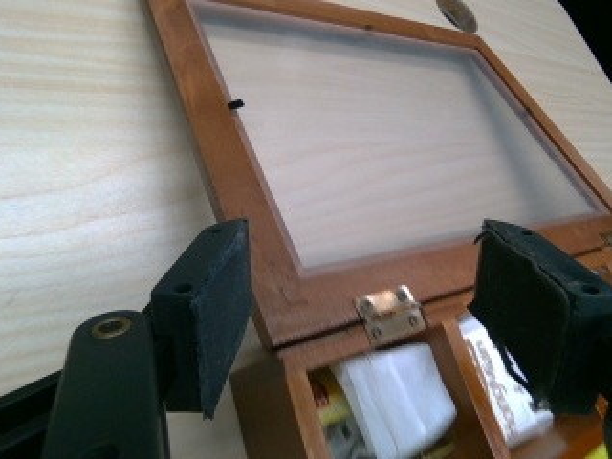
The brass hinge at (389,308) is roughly 1.6 centimeters across.
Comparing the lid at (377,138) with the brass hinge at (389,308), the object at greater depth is the lid.
